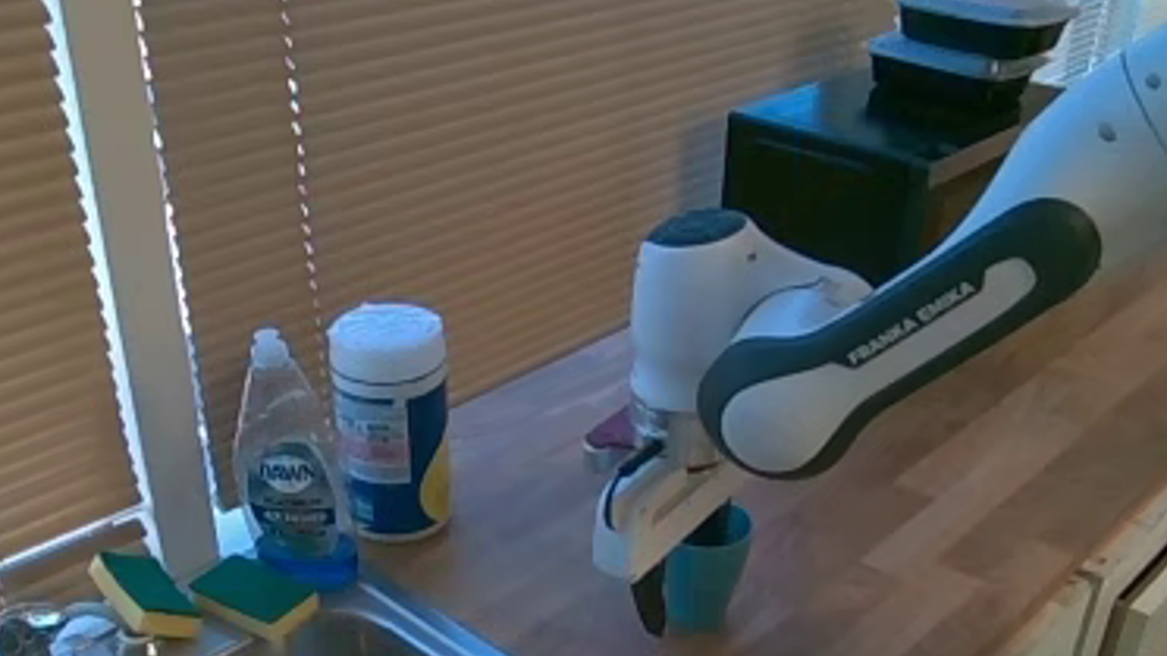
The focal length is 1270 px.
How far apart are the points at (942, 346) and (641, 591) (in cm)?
35.2
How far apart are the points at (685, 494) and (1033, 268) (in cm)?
33.6
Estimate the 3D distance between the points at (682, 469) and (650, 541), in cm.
5.9
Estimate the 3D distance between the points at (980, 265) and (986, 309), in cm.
2.6
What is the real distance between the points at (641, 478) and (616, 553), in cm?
5.9
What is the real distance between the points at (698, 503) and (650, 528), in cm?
6.4
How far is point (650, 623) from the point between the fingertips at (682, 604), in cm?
5.2
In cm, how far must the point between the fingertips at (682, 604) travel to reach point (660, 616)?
5.4
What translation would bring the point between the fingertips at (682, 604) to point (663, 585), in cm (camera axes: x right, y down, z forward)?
-2.4, -2.2, -6.4
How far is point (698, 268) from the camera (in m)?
0.851
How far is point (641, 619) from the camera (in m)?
1.033
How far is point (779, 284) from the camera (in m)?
0.856
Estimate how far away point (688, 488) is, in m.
0.968
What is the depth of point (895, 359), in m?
0.745
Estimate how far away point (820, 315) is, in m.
0.820
